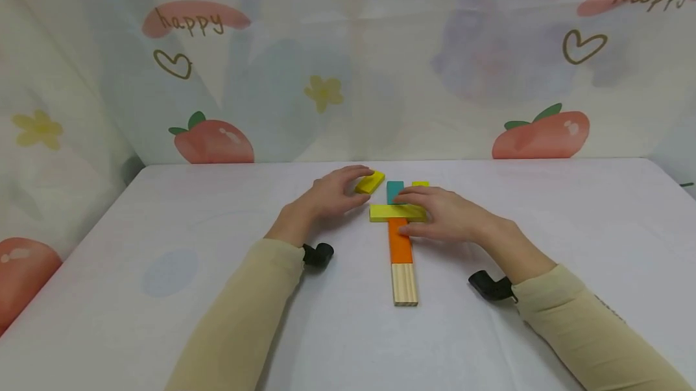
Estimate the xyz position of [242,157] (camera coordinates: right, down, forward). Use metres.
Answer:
(-0.215, -0.086, 0.638)

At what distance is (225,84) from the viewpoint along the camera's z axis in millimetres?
512

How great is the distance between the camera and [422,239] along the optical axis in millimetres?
482

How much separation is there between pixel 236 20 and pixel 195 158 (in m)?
0.324

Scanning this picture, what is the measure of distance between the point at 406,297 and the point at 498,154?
361 millimetres

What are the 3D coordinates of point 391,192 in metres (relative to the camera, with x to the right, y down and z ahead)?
(0.077, -0.007, 0.549)

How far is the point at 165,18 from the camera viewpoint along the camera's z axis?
0.434m

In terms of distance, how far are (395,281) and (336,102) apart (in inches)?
12.85

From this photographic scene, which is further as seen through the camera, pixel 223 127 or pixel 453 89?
pixel 223 127

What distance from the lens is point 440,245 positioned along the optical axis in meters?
0.475

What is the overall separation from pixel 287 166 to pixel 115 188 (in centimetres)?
33.2

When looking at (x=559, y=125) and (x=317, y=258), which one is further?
(x=559, y=125)

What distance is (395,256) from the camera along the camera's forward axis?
452 mm

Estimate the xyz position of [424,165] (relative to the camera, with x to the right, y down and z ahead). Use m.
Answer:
(0.146, -0.064, 0.599)

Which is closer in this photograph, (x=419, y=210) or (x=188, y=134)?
(x=419, y=210)

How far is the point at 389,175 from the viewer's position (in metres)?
0.587

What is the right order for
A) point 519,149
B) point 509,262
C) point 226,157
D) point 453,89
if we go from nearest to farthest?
1. point 509,262
2. point 453,89
3. point 519,149
4. point 226,157

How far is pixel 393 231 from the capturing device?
488 millimetres

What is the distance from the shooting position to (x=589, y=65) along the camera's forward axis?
45.5 centimetres

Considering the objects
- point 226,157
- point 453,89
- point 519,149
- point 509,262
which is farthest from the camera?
point 226,157

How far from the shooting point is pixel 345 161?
62.0 centimetres

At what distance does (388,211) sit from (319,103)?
0.231 m

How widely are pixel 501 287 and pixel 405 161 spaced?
307mm
